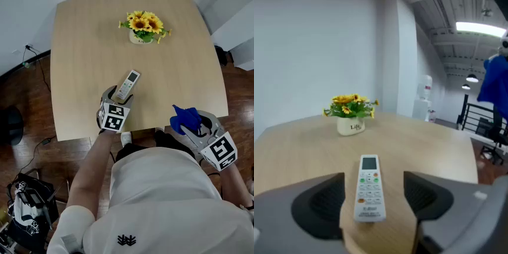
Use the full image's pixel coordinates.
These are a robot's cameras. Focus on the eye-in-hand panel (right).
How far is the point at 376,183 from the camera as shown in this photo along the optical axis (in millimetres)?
135

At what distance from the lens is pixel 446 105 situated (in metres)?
3.35

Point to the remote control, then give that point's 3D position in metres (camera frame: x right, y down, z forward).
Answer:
[370,186], at (-0.016, 0.098, 0.130)

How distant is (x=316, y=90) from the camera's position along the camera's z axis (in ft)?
1.94

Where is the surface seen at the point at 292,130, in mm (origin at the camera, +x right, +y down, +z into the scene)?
(-459, 18, 330)

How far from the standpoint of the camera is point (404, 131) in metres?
0.38

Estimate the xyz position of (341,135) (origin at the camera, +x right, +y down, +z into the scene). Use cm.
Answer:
(-15.7, 3.2, 33.3)

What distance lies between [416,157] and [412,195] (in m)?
0.15

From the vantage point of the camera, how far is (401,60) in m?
0.90

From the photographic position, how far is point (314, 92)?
0.59m

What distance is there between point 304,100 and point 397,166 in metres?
0.80

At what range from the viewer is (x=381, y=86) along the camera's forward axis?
3.655ft

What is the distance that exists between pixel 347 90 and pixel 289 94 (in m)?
0.52

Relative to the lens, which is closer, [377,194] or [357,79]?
[377,194]

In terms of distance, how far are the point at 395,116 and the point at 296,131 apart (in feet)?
2.00

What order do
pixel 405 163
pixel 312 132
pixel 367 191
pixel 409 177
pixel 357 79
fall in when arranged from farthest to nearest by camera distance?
pixel 357 79 → pixel 312 132 → pixel 405 163 → pixel 367 191 → pixel 409 177

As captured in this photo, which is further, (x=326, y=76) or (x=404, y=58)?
(x=404, y=58)

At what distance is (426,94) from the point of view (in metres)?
1.49
